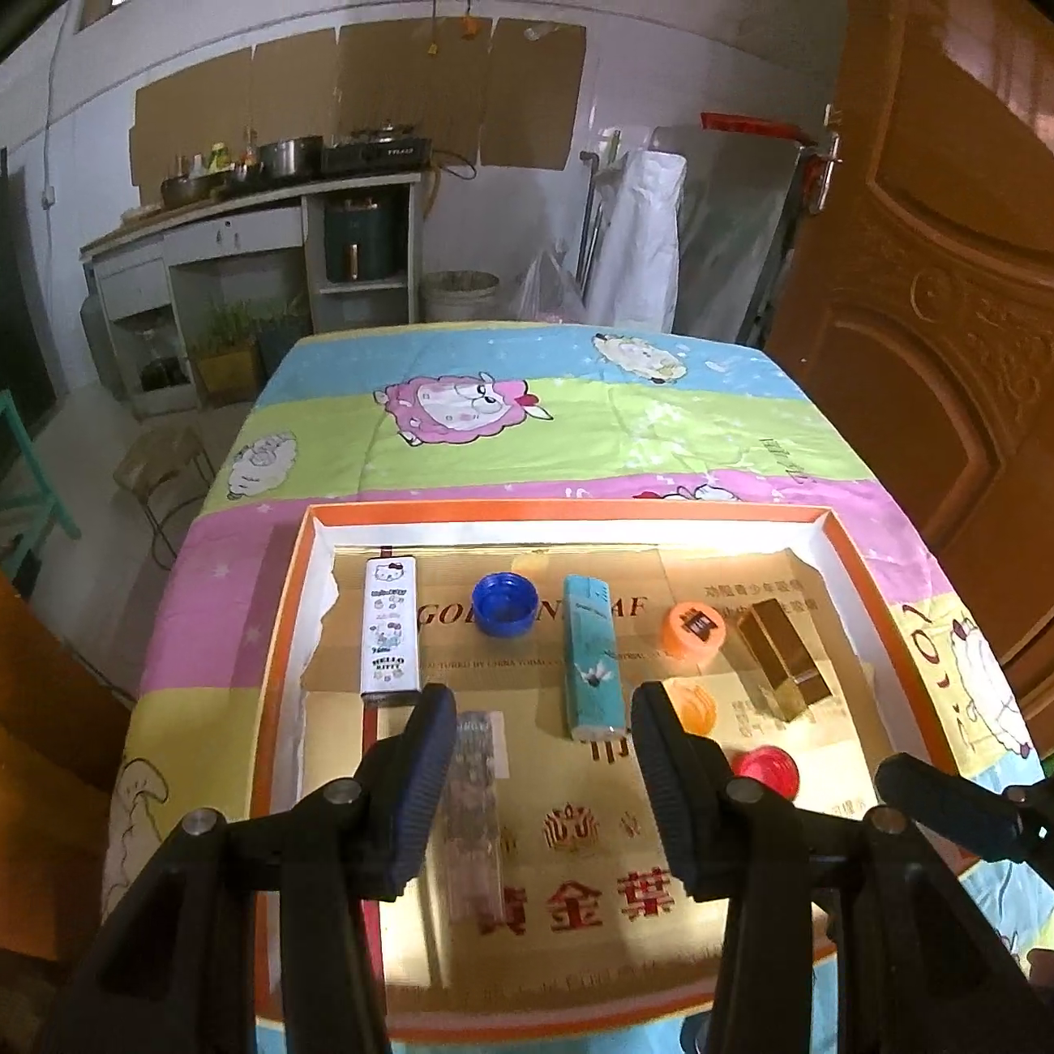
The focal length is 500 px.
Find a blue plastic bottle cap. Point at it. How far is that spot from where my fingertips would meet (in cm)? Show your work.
Where the fingertips would meet: at (547, 695), depth ≈ 13.1 cm
Blue plastic bottle cap: at (504, 604), depth ≈ 23.4 cm
Ahead = object depth - fingertip depth = 23.4 - 13.1 = 10.3 cm
Right of the fingertips ≈ -2.0 cm
Down from the fingertips ≈ -1.7 cm
Total distance = √(ahead² + right² + down²) = √(10.3² + (-2.0)² + (-1.7)²) = 10.6 cm
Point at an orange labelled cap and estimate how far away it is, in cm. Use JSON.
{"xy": [692, 634], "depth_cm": 22.3}
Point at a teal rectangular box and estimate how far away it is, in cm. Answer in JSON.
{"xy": [593, 657], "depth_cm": 20.9}
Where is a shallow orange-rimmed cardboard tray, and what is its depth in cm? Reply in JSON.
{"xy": [861, 584], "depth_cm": 24.5}
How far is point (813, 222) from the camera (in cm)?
72.1
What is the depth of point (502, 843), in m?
0.167
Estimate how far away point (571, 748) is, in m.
0.194
